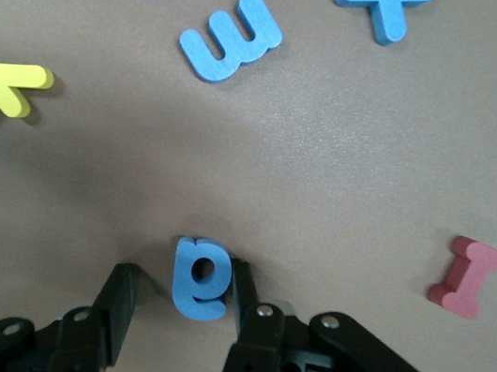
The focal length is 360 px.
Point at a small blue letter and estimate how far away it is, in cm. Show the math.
Location: (198, 297)
Edge pixels: (198, 320), (205, 238)
Apparent size = √((205 − 198)² + (320 − 238)²) = 82 px
Actual size ≈ 3.4 cm
Distance from the camera = focal length × actual size ÷ apparent size = 360 × 3.4 ÷ 82 = 14.9 cm
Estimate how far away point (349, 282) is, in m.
0.16
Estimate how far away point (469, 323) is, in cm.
15.8
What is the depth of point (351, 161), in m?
0.15
